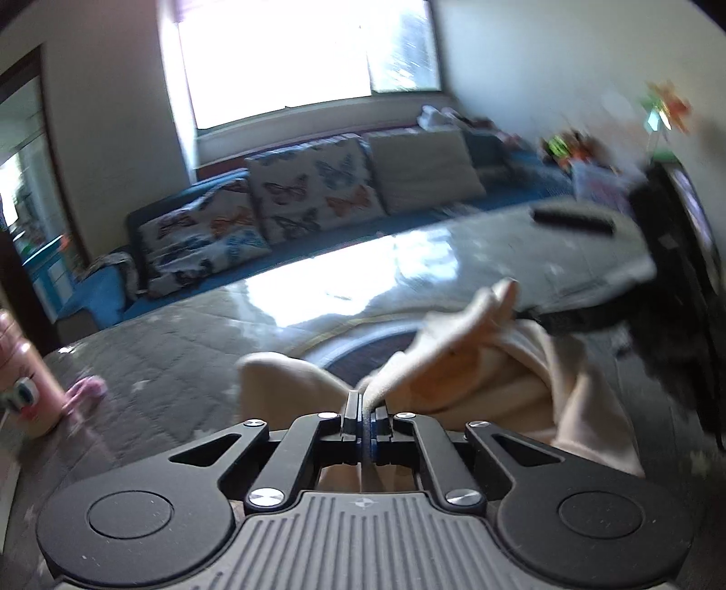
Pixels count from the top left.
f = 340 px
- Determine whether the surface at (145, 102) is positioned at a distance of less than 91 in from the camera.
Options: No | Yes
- Yes
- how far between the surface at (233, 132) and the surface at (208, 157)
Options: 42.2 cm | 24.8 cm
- 24.8 cm
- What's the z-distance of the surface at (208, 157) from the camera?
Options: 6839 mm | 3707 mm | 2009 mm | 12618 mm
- 2009 mm
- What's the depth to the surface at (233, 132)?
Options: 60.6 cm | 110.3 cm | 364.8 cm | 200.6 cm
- 200.6 cm
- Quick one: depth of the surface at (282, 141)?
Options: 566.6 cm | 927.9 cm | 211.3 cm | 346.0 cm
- 211.3 cm
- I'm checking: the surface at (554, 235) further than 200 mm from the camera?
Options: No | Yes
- Yes
